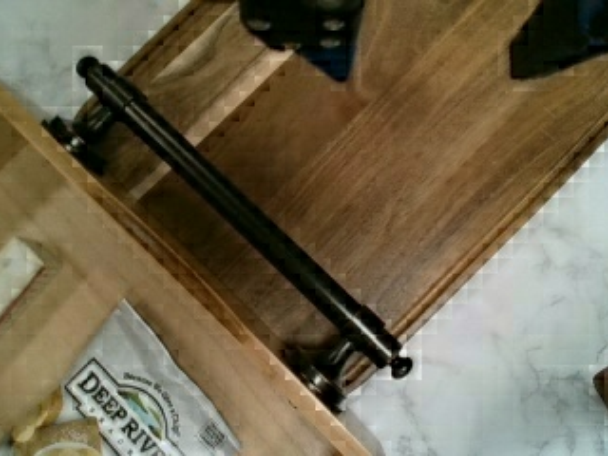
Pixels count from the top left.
Going straight from the dark tray located at (437, 162) to the black bar handle located at (236, 215) covers 6.6 inches.
Going straight from the surface at (595, 325) to the surface at (570, 411) covers 2.6 inches.
Going straight from the surface at (356, 145) to the surface at (92, 287) covers 8.9 inches.
Going straight from the surface at (548, 415) to the surface at (0, 143) covers 17.6 inches.
Along the camera's viewing axis, the black bar handle located at (236, 215) is 15.0 inches out.
In this image, the depth of the dark tray located at (437, 162) is roughly 17.8 inches.
The surface at (0, 143) is at a depth of 16.8 inches.
In camera coordinates, the surface at (92, 287) has a depth of 17.2 inches.
